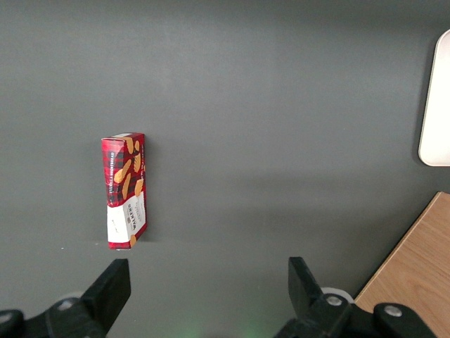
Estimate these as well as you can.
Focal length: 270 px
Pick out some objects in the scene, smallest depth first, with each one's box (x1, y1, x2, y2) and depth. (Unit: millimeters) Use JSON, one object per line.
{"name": "red shortbread cookie box", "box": [101, 132, 147, 249], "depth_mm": 469}
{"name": "wooden board", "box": [356, 192, 450, 337], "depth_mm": 513}

